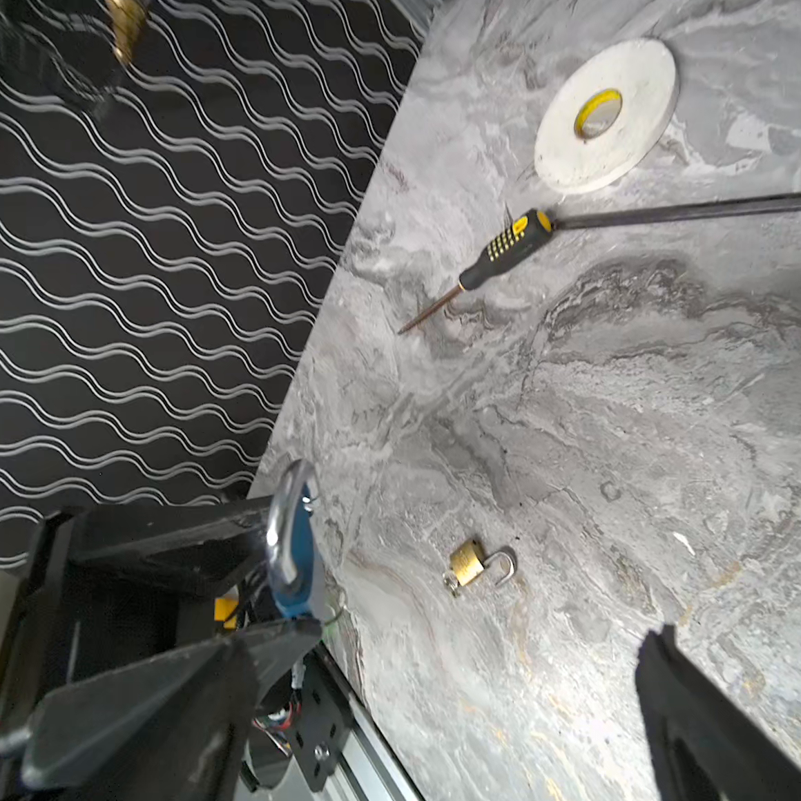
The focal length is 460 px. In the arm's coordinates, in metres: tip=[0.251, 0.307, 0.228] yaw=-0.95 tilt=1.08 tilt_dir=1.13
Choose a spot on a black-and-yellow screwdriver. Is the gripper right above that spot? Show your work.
Black-and-yellow screwdriver: at (530, 231)
Where the gripper would land: (719, 635)
Offset right in the image ≈ -0.069 m
Offset up in the image ≈ 0.274 m
Image right, in the arm's axes = (cos(yaw), sin(yaw)) = (cos(-0.95), sin(-0.95)) = (0.582, -0.813)
Image up, in the arm's axes = (-sin(yaw), cos(yaw)) = (0.813, 0.582)
Move = offset right * image right + offset up * image up = -0.069 * (0.582, -0.813) + 0.274 * (0.813, 0.582) = (0.183, 0.216) m
Goal = tip + move = (0.251, 0.307) + (0.183, 0.216) = (0.434, 0.523) m
Length of the move = sqrt(0.183^2 + 0.216^2) = 0.283 m
Lined up (within 0.02 m)? 0.283 >= 0.02, so no
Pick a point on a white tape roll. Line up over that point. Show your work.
White tape roll: at (608, 113)
Where the gripper would land: (719, 635)
Offset right in the image ≈ 0.001 m
Offset up in the image ≈ 0.359 m
Image right, in the arm's axes = (cos(yaw), sin(yaw)) = (cos(-0.95), sin(-0.95)) = (0.582, -0.813)
Image up, in the arm's axes = (-sin(yaw), cos(yaw)) = (0.813, 0.582)
Move = offset right * image right + offset up * image up = 0.001 * (0.582, -0.813) + 0.359 * (0.813, 0.582) = (0.292, 0.208) m
Goal = tip + move = (0.251, 0.307) + (0.292, 0.208) = (0.543, 0.515) m
Length of the move = sqrt(0.292^2 + 0.208^2) = 0.359 m
Already lined up (within 0.02 m)? 0.359 >= 0.02, so no
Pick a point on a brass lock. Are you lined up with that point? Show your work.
Brass lock: at (470, 559)
Where the gripper would land: (719, 635)
Offset right in the image ≈ -0.158 m
Offset up in the image ≈ 0.047 m
Image right, in the arm's axes = (cos(yaw), sin(yaw)) = (cos(-0.95), sin(-0.95)) = (0.582, -0.813)
Image up, in the arm's axes = (-sin(yaw), cos(yaw)) = (0.813, 0.582)
Move = offset right * image right + offset up * image up = -0.158 * (0.582, -0.813) + 0.047 * (0.813, 0.582) = (-0.054, 0.156) m
Goal = tip + move = (0.251, 0.307) + (-0.054, 0.156) = (0.197, 0.463) m
Length of the move = sqrt((-0.054)^2 + 0.156^2) = 0.165 m
Lined up (within 0.02 m)? 0.165 >= 0.02, so no
